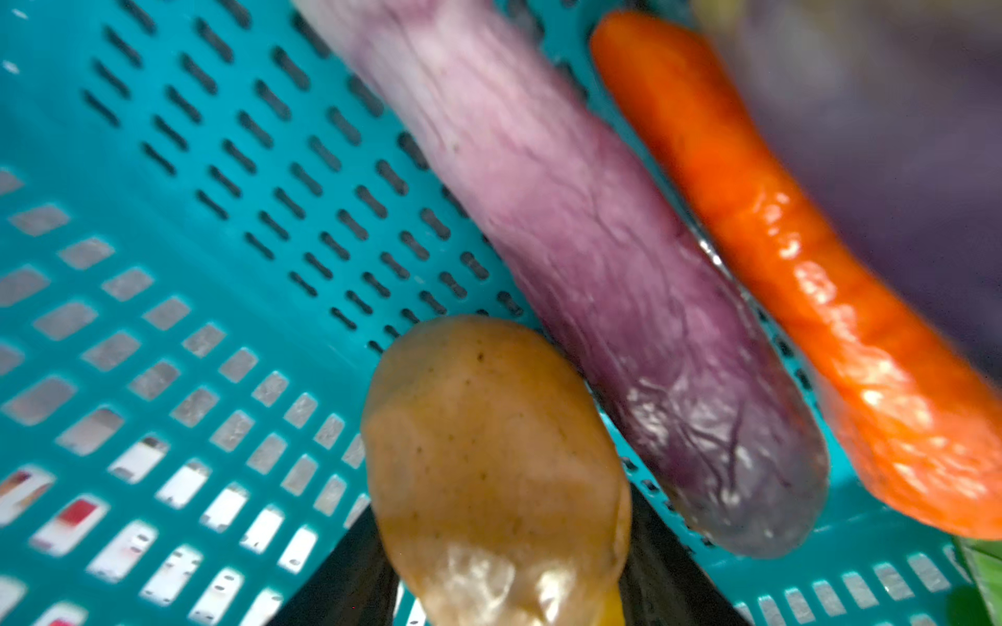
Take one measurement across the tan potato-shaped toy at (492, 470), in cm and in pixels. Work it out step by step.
Physical size ≈ 5.5 cm
Endpoints: (367, 470), (623, 470)
Size in the image = 623 - 367 = 256 px
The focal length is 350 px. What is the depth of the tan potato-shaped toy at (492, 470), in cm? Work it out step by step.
Depth = focal length × physical size / size in the image = 350 × 5.5 / 256 = 7.5 cm
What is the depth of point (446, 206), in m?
0.093
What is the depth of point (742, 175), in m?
0.063
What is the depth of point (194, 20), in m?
0.078
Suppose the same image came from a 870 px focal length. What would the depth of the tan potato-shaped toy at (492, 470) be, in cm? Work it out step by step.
Depth = focal length × physical size / size in the image = 870 × 5.5 / 256 = 18.7 cm
